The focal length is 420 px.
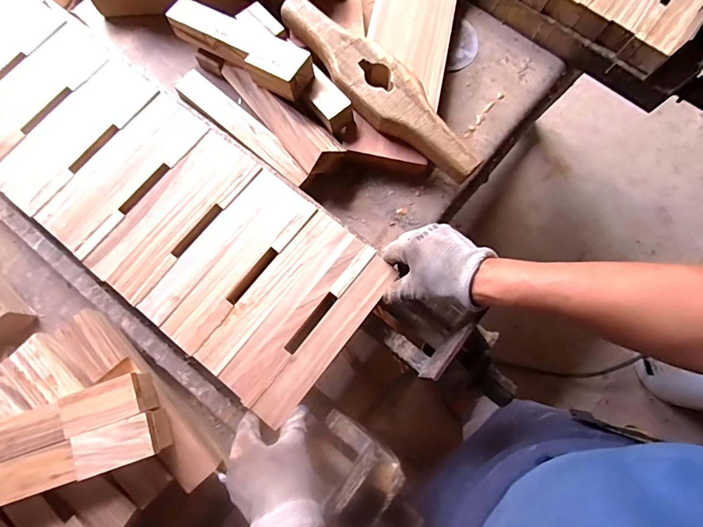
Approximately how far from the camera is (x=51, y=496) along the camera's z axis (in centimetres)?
47.5

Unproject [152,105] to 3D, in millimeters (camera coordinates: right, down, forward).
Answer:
(-291, -230, 591)

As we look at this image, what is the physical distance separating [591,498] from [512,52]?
70.6 cm

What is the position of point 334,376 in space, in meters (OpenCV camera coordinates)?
(-0.055, 0.358, 1.330)

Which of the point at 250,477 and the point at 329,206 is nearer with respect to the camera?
the point at 250,477

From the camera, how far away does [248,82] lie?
646 millimetres

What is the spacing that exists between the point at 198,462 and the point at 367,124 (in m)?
0.522

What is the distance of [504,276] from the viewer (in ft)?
1.443

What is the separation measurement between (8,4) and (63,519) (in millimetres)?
728

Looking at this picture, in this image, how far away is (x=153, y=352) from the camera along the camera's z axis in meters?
0.563

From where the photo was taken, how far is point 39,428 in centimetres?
45.4

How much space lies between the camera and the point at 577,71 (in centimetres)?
77.3

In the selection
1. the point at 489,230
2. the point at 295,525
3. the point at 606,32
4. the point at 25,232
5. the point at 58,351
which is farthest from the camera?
the point at 489,230

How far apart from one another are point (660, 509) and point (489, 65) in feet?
2.250

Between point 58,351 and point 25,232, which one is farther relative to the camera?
point 25,232

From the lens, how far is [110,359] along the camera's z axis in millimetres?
497

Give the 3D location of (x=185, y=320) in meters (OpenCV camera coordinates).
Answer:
(-0.214, 0.073, 0.529)

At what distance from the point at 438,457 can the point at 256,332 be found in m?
0.867

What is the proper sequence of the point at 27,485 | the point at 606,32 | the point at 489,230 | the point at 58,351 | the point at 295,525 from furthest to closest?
1. the point at 489,230
2. the point at 606,32
3. the point at 58,351
4. the point at 27,485
5. the point at 295,525

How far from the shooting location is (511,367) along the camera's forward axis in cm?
145.4

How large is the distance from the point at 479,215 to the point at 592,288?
1143mm

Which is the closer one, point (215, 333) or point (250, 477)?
point (250, 477)

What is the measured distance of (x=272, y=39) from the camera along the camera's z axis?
60.9cm
